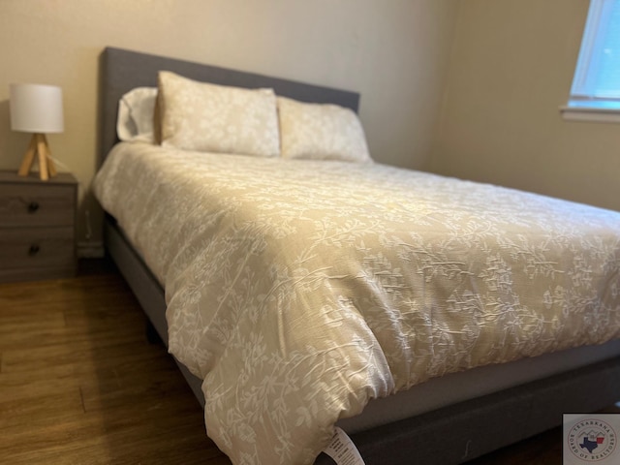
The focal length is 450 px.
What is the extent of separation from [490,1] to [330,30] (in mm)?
1168

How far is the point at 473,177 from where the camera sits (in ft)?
10.7

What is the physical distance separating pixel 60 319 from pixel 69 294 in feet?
0.80

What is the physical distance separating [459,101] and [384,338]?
9.57 feet

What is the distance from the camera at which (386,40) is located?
3.09m

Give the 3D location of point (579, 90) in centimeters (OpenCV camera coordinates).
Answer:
(154, -81, 257)

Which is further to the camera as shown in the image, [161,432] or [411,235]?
[161,432]

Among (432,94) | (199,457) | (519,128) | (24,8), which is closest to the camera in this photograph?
(199,457)

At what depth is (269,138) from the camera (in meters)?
2.38

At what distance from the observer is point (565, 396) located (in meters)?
1.27

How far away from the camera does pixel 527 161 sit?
113 inches

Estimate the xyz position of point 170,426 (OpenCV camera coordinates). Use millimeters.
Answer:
(-391, 546, 1270)

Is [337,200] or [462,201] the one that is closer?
[337,200]

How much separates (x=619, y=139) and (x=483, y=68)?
3.62 feet

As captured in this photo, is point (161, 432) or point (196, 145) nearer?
point (161, 432)

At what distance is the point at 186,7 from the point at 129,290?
1508 mm

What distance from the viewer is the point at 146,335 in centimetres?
171

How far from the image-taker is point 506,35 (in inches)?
117

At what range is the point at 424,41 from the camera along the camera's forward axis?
10.7 ft

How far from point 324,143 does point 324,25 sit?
32.7 inches

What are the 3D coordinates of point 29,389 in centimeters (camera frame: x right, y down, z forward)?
(-84, 47, 134)

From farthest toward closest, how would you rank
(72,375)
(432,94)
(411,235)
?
1. (432,94)
2. (72,375)
3. (411,235)

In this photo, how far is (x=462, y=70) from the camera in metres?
3.33
